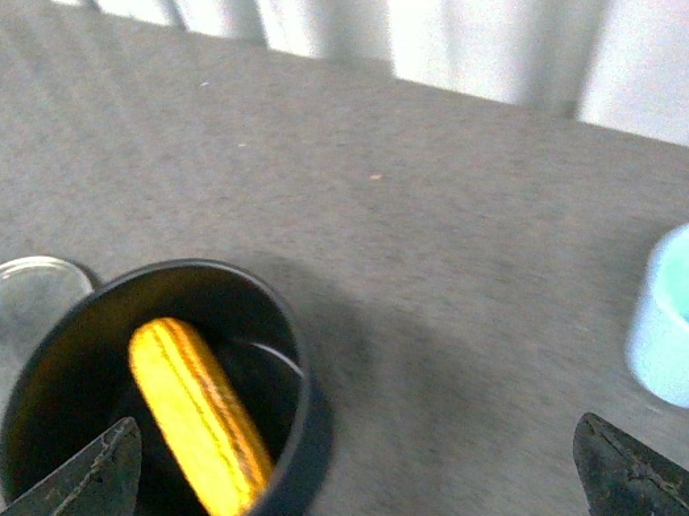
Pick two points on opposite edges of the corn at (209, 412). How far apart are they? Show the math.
Actual size ~ 4.7 cm
Edges: (163, 439), (237, 397)
Apparent size = sqrt((237 - 163)**2 + (439 - 397)**2) = 85 px
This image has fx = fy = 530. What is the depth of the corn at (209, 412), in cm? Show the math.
Distance = focal length * actual size / apparent size = 530 * 4.7 / 85 = 29.3 cm
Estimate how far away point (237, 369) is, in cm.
35.4
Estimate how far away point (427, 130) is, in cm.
45.4
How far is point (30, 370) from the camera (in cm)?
29.1
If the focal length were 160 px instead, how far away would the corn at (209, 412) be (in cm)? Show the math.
Distance = focal length * actual size / apparent size = 160 * 4.7 / 85 = 8.8 cm
